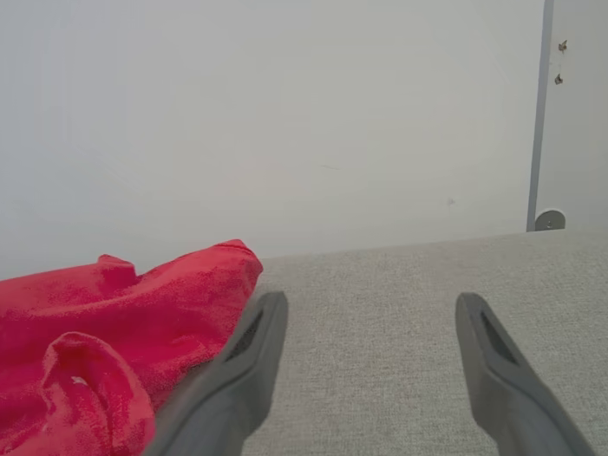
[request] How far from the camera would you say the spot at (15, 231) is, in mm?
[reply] Seen from the camera, the spot at (15, 231) lies at a depth of 607 millimetres.
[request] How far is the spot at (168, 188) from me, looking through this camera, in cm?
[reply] The spot at (168, 188) appears at a camera distance of 55.2 centimetres.
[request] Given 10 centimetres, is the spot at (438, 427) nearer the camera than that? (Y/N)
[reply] N.
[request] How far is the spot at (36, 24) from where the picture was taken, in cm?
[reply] Looking through the camera, the spot at (36, 24) is about 48.2 centimetres away.
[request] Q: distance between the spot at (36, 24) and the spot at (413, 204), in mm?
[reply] distance from the spot at (36, 24) to the spot at (413, 204) is roughly 457 millimetres
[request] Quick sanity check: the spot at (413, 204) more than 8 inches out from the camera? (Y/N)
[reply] Y.
